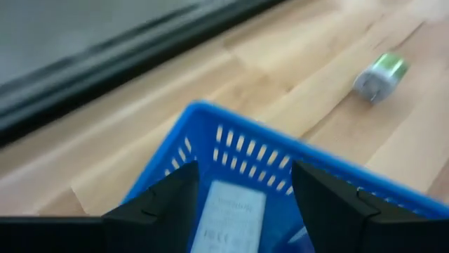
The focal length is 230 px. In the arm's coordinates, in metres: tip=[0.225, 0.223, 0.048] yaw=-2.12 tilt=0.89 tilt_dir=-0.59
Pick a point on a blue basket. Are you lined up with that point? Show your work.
Blue basket: pixel (253, 164)
Spot straight below the gripper: (236, 198)
Error right in the image ~ 0.009 m
Error up in the image ~ 0.015 m
Image right, in the arm's axes = (cos(yaw), sin(yaw)) = (cos(-2.12), sin(-2.12)) = (-0.522, -0.853)
Image up, in the arm's axes = (-sin(yaw), cos(yaw)) = (0.853, -0.522)
Move = error right * image right + error up * image up = 0.009 * (-0.522, -0.853) + 0.015 * (0.853, -0.522) = (0.008, -0.016) m
New position = tip + move = (0.225, 0.223) + (0.008, -0.016) = (0.233, 0.207) m
Length of the move = sqrt(0.008**2 + (-0.016)**2) = 0.018 m
Lined up (within 0.02 m)? 0.018 < 0.02, so yes
